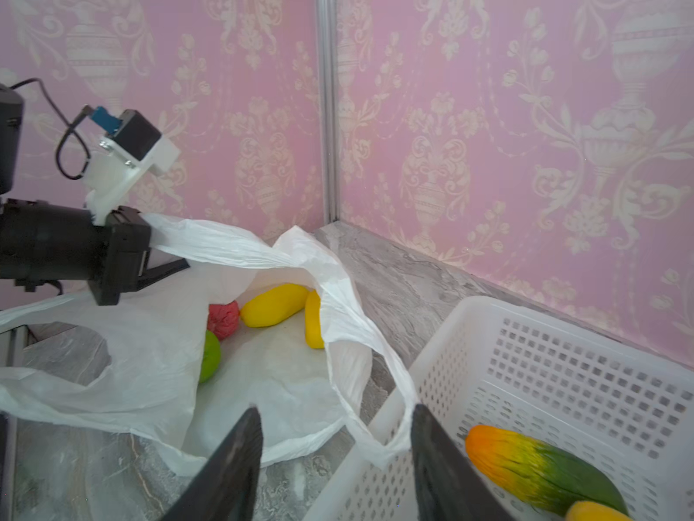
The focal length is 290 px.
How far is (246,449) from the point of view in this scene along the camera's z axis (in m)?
0.079

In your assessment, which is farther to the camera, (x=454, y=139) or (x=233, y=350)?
(x=454, y=139)

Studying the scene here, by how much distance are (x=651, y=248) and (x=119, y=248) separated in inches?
26.22

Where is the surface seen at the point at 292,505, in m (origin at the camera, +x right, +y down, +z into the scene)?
(-0.055, 0.226, 0.294)

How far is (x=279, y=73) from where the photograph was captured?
681 millimetres

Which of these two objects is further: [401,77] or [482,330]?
[401,77]

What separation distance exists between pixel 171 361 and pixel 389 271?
17.56 inches

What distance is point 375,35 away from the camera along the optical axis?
64.3cm

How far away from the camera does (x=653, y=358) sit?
0.307m

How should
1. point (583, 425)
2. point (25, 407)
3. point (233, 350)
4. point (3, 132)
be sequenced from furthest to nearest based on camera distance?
point (233, 350), point (583, 425), point (25, 407), point (3, 132)

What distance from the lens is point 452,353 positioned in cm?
35.6

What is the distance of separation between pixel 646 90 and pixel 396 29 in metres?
0.428

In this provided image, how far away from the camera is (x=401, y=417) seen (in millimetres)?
270

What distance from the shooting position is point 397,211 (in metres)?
0.764

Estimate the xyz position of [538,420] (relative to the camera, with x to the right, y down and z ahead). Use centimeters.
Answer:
(22.6, 17.8, 36.5)

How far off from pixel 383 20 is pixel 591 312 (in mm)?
664

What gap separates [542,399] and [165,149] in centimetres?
49.0

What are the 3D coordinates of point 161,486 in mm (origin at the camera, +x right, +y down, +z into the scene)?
(-195, 221, 304)

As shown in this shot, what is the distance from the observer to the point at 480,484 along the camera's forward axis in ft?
0.215

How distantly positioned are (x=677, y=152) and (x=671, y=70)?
9.5 cm

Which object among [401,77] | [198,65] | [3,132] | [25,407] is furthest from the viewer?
[401,77]

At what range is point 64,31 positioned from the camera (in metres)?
0.424

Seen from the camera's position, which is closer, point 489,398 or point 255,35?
point 489,398
